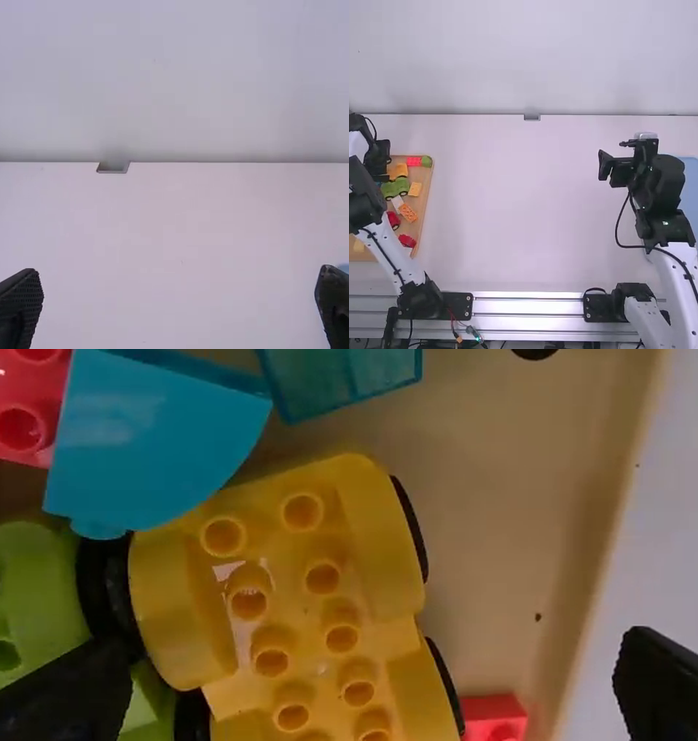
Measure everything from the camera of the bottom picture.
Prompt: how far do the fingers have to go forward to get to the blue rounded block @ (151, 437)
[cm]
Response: 1.5 centimetres

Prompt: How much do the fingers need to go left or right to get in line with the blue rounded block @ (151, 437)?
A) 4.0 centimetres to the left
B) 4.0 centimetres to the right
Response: A) 4.0 centimetres to the left

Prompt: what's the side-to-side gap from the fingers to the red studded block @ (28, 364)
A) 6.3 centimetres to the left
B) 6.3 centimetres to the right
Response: A) 6.3 centimetres to the left

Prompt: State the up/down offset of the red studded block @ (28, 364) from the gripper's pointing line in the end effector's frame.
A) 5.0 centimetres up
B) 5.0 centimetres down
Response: A) 5.0 centimetres up

